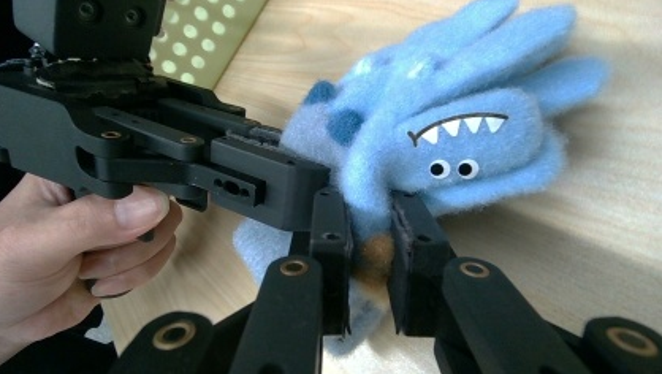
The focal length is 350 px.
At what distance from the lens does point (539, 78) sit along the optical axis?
8.6 centimetres

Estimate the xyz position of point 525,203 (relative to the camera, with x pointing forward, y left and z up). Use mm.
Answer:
(113, -63, -5)

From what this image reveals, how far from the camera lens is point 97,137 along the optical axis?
0.108 meters

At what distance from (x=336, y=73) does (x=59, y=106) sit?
128mm

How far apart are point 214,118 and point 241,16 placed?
0.517 feet

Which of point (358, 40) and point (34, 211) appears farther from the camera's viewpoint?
point (358, 40)

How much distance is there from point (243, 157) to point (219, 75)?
198mm

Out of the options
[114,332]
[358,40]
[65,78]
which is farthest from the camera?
[114,332]

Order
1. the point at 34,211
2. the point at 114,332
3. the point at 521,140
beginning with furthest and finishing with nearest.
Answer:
the point at 114,332 > the point at 34,211 > the point at 521,140

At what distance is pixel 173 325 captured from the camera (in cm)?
5.4

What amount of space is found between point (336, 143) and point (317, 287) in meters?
0.051

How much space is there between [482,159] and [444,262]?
0.091ft

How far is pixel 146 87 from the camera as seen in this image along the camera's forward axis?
15.5 centimetres

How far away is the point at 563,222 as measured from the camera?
10.4 cm

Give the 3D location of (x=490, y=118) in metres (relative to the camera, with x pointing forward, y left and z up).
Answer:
(0.078, -0.036, 0.016)

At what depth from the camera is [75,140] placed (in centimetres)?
11.2

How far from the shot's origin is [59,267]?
14.4cm

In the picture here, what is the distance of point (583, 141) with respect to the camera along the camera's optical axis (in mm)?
108

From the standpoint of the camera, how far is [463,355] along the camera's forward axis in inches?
2.49

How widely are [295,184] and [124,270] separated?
13.3 centimetres

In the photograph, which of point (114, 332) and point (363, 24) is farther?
point (114, 332)

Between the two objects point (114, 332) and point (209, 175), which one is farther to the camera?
point (114, 332)

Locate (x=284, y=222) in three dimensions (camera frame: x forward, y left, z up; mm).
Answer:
(107, 14, -11)
